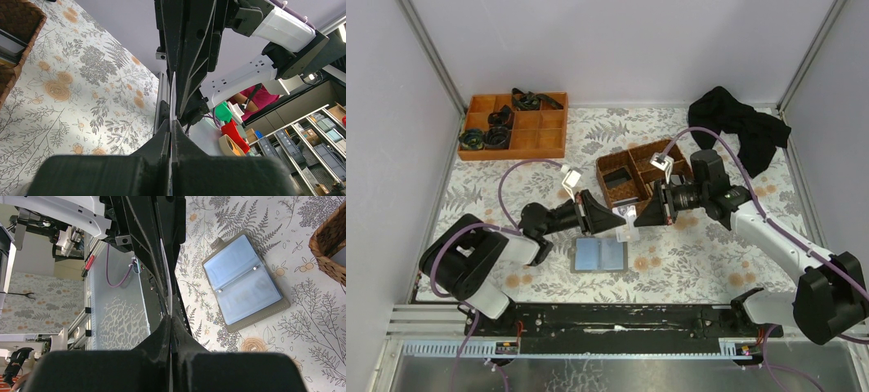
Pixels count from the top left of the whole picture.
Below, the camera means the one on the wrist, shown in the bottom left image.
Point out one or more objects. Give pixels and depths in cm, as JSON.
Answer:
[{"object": "card holder", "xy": [241, 282], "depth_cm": 30.5}]

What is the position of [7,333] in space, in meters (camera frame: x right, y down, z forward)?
(-1.515, 0.363, 1.650)

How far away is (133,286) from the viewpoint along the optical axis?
0.576 metres

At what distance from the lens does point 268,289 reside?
273 mm

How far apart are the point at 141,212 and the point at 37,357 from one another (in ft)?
3.245

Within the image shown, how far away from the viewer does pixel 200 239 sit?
0.408m

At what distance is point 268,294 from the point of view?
0.889 feet

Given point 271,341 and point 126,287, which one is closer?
point 271,341

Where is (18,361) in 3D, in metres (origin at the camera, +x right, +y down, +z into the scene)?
(-0.700, 0.307, 0.814)

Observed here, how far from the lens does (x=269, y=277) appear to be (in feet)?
0.911

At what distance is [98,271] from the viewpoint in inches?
32.65

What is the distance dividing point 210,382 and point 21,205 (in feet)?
1.435

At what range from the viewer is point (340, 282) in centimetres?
21.1

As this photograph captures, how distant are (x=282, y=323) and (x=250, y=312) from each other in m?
0.046

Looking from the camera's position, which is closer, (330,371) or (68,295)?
(330,371)

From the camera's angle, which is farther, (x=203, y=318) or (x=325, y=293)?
(x=203, y=318)

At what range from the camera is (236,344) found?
0.304 m

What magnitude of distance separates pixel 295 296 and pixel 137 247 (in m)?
0.226
